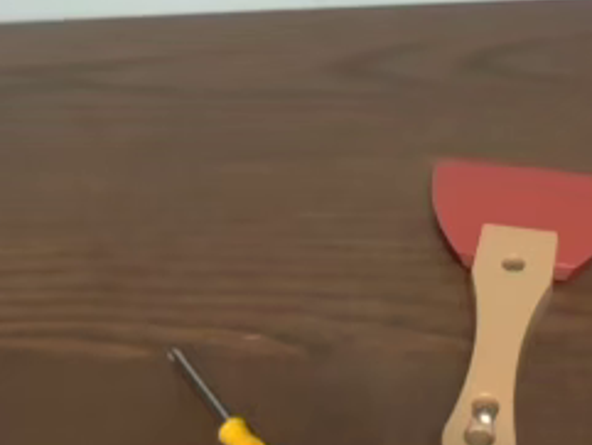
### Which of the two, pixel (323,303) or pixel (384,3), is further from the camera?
Pixel (384,3)

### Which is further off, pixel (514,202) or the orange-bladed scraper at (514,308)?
Pixel (514,202)

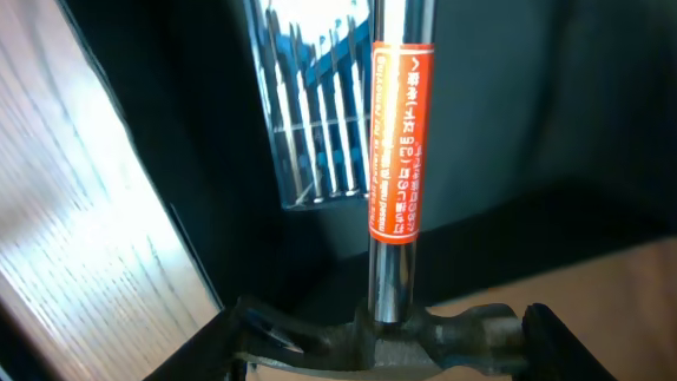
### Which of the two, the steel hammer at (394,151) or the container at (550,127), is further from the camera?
The container

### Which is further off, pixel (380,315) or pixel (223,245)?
Pixel (223,245)

